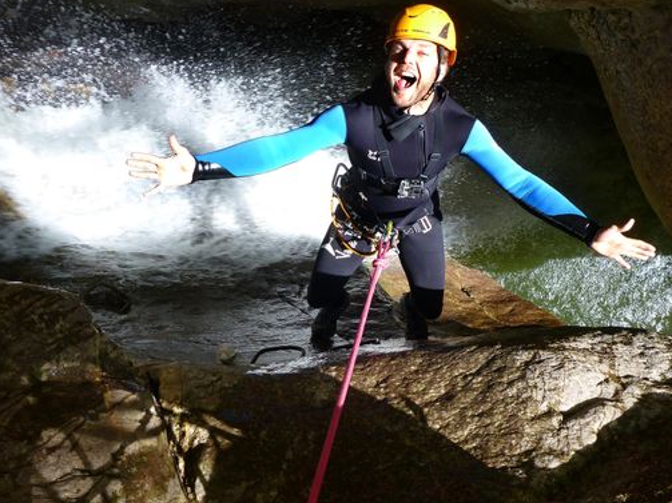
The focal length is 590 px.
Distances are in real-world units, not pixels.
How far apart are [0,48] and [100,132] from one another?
116cm

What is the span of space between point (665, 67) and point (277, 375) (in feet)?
9.93

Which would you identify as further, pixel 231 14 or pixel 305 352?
pixel 231 14

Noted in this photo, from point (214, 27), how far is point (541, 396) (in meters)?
5.12

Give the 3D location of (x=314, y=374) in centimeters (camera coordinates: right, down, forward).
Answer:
(-10, 58, 280)

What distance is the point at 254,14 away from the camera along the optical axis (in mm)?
6019

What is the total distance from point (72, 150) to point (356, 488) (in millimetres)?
5111

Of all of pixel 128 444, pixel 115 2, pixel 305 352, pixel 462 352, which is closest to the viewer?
pixel 128 444

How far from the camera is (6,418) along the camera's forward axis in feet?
6.98

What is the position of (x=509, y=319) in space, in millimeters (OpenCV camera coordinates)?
(1435, 563, 4897)

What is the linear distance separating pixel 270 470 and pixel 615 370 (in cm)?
165

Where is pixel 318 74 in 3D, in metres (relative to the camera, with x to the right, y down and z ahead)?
(-0.20, -2.05, 6.86)

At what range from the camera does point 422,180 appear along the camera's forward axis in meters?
3.22

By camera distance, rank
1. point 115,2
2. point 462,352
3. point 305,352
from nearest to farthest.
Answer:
point 462,352, point 305,352, point 115,2

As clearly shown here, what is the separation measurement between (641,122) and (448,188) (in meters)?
3.00

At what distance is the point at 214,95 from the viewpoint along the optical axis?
679 centimetres

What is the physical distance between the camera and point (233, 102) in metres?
6.83

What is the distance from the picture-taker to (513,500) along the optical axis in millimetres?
2253

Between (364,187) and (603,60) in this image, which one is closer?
(364,187)

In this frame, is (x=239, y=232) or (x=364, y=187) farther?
(x=239, y=232)

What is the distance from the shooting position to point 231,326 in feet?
14.7

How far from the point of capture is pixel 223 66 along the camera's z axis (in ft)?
21.8

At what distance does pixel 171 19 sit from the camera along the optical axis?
599 centimetres
